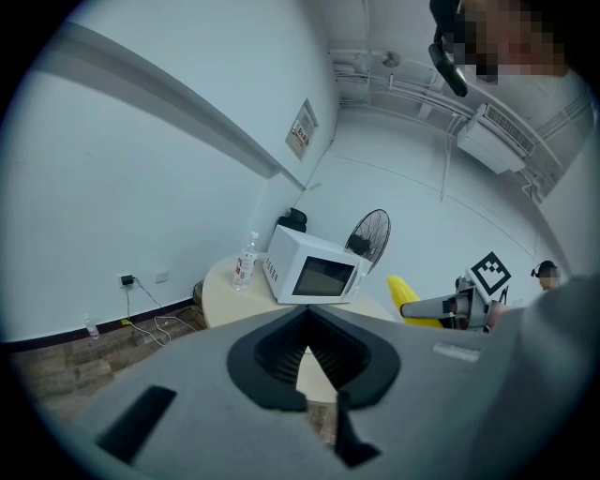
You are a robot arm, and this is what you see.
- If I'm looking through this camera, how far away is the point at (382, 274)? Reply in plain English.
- It's roughly 168 cm from the lens.
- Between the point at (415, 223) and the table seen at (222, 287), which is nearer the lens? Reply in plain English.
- The table seen at (222, 287) is nearer.
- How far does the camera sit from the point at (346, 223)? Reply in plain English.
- Estimated at 183 cm.
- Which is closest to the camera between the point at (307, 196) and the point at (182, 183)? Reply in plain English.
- The closer one is the point at (182, 183).
